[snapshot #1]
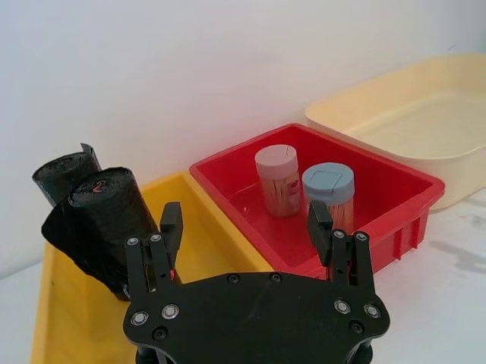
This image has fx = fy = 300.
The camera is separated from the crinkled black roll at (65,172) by 237 mm.
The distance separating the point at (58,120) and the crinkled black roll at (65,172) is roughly 155 mm.
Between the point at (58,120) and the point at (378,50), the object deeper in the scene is the point at (378,50).
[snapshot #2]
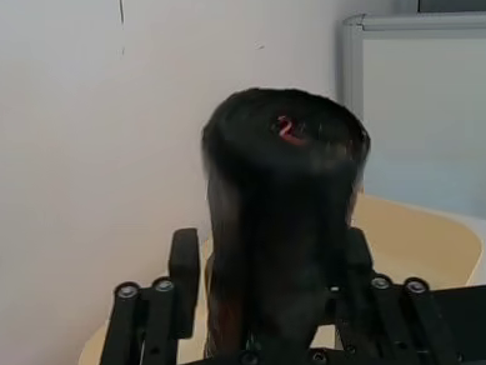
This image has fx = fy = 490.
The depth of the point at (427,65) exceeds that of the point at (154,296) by 593 mm.
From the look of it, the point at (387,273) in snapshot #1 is 296 mm from the camera.
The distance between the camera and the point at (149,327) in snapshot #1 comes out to 98 mm.
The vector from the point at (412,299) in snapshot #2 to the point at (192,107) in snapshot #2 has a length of 406 mm.
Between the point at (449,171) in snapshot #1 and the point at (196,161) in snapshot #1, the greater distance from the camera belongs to the point at (196,161) in snapshot #1.
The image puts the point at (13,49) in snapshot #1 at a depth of 309 mm.
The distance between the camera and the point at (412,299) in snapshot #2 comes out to 144 mm.
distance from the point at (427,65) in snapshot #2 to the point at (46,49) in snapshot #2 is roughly 570 mm
